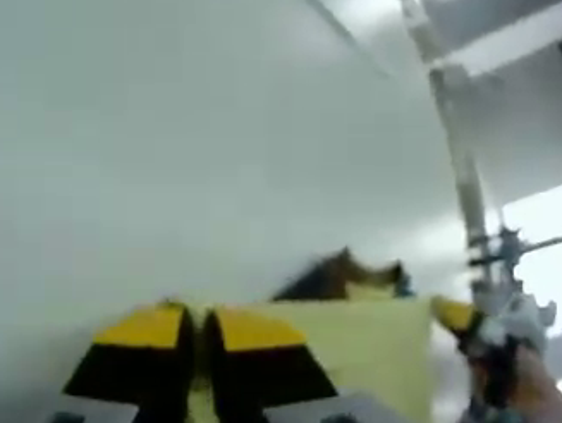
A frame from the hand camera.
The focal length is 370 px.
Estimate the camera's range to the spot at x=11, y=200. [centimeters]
9
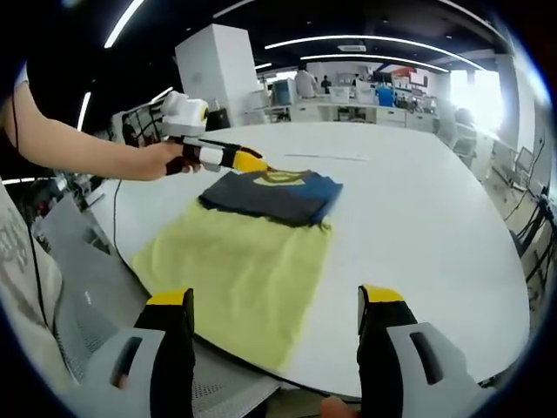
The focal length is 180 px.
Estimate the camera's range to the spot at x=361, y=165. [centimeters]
48
